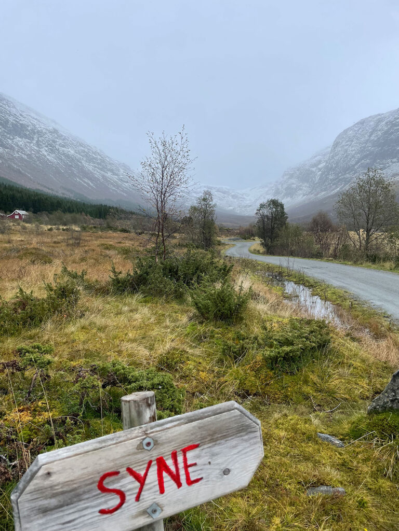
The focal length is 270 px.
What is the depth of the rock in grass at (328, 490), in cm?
190.7
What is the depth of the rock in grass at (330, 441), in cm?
241.6
